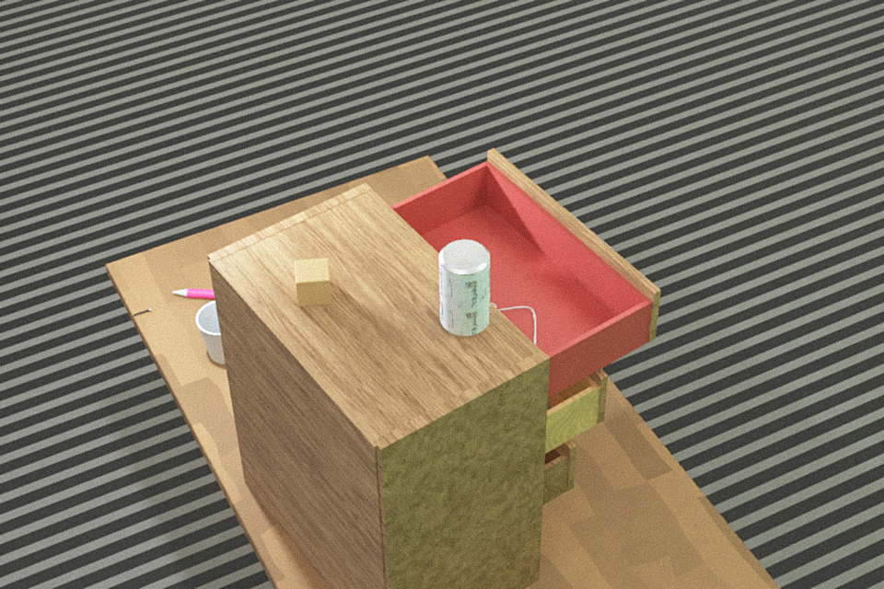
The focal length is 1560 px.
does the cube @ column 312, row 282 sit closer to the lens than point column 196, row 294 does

yep

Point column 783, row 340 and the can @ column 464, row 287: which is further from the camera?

point column 783, row 340

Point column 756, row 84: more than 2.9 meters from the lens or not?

yep

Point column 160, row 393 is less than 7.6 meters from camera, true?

yep

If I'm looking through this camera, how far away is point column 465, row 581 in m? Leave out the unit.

2.26

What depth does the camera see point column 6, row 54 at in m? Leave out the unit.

4.61

